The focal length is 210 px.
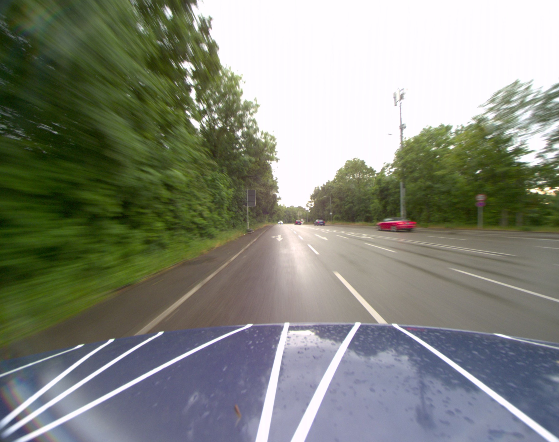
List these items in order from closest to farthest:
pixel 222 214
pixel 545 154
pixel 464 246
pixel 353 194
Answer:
1. pixel 464 246
2. pixel 222 214
3. pixel 545 154
4. pixel 353 194

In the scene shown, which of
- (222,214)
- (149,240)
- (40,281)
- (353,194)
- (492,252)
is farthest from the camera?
(353,194)

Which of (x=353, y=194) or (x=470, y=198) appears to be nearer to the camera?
(x=470, y=198)

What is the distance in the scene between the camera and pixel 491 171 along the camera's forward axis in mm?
16653

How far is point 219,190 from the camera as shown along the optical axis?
14090mm

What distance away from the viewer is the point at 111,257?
4.96 meters

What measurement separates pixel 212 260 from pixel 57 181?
16.4ft

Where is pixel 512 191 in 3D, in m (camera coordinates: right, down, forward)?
(18.71, -2.33, 16.04)

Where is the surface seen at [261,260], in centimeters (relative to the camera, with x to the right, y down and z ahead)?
(-69, 154, 834)

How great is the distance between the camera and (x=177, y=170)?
8.43m

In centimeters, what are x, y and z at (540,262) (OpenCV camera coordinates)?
(807, 128, 617)

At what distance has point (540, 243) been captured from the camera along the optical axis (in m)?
9.92

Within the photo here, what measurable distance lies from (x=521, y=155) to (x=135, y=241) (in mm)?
22639

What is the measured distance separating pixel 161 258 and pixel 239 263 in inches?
102

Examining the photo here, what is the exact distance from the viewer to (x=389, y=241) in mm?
12604

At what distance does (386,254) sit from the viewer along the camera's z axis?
27.8 feet

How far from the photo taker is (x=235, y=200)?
56.0ft

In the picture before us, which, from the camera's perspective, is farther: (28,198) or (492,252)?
(492,252)

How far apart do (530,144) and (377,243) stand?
13861 millimetres

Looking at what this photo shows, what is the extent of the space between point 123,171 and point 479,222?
1018 inches

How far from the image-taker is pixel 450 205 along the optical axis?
67.0 feet

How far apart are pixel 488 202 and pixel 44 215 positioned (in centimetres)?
2677

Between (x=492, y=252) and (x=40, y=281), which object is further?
(x=492, y=252)
